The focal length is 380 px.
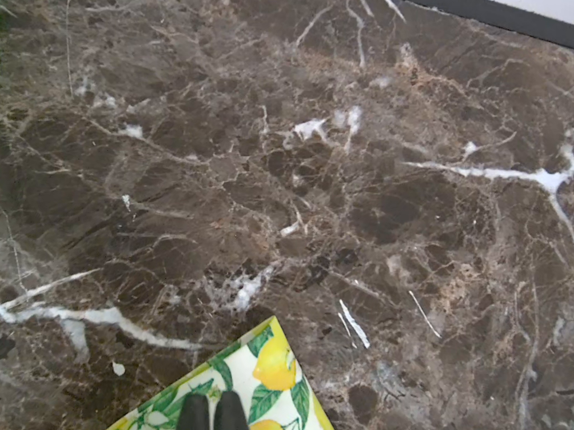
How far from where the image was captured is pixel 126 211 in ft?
0.574

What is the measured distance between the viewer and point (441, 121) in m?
0.255

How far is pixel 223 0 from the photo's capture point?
21.2 cm

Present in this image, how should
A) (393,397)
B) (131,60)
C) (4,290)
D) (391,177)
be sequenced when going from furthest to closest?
1. (391,177)
2. (393,397)
3. (131,60)
4. (4,290)

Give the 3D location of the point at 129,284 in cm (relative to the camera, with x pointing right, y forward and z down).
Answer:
(-7.4, 17.1, 3.1)

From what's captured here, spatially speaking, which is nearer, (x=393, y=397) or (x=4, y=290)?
(x=4, y=290)

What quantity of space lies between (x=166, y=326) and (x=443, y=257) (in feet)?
0.518

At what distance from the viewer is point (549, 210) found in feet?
0.900

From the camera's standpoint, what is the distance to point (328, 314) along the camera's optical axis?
20.7cm

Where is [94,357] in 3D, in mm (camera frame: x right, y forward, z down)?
(-86, 161, 60)

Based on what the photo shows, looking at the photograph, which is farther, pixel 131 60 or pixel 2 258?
pixel 131 60

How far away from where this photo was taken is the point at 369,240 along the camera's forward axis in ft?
0.732

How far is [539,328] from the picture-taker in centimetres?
25.6

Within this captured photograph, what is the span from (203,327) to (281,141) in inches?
3.93

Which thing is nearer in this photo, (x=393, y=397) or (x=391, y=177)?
(x=393, y=397)

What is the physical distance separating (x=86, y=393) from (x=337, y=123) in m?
0.181

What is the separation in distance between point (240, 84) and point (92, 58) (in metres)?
0.078

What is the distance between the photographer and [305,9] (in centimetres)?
23.1

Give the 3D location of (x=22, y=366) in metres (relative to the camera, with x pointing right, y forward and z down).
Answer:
(-0.114, 0.149, 0.062)

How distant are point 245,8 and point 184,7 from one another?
0.117ft

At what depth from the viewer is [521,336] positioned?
251 millimetres

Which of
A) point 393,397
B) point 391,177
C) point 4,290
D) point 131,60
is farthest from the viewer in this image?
point 391,177

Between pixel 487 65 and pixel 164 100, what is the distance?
211 millimetres
